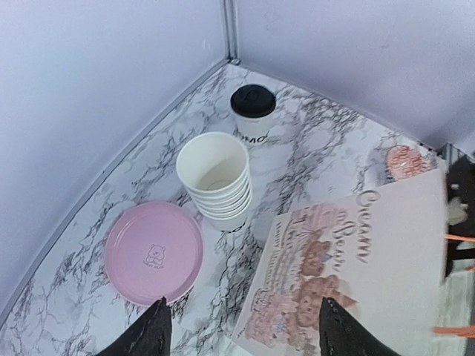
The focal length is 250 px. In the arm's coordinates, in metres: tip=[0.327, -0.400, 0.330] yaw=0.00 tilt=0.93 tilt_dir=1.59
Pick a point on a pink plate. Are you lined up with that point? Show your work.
Pink plate: at (154, 245)
Where the gripper would land if lowered straight down: (250, 310)
Error right in the picture ≈ -0.181 m
Error up in the picture ≈ 0.115 m
Picture right, in the arm's axes = (cos(yaw), sin(yaw)) = (cos(0.00), sin(0.00)) = (1.000, 0.000)
Picture up, in the arm's axes = (-sin(yaw), cos(yaw)) = (0.000, 1.000)
Move = error right * picture right + error up * picture up = -0.181 * (1.000, 0.000) + 0.115 * (0.000, 1.000) = (-0.181, 0.115) m
New position = tip + move = (0.327, -0.400) + (-0.181, 0.115) = (0.146, -0.285) m
Length of the move = sqrt((-0.181)^2 + 0.115^2) = 0.214 m
Lined up (within 0.02 m)? 0.214 >= 0.02, so no
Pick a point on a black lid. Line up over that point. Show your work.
Black lid: at (253, 100)
Where the gripper would land if lowered straight down: (250, 310)
Error right in the picture ≈ 0.014 m
Error up in the picture ≈ 0.358 m
Picture right, in the arm's axes = (cos(yaw), sin(yaw)) = (cos(0.00), sin(0.00)) = (1.000, 0.000)
Picture up, in the arm's axes = (-sin(yaw), cos(yaw)) = (0.000, 1.000)
Move = error right * picture right + error up * picture up = 0.014 * (1.000, 0.000) + 0.358 * (0.000, 1.000) = (0.014, 0.358) m
New position = tip + move = (0.327, -0.400) + (0.014, 0.358) = (0.341, -0.042) m
Length of the move = sqrt(0.014^2 + 0.358^2) = 0.358 m
Lined up to begin with (within 0.02 m)? 0.358 >= 0.02, so no
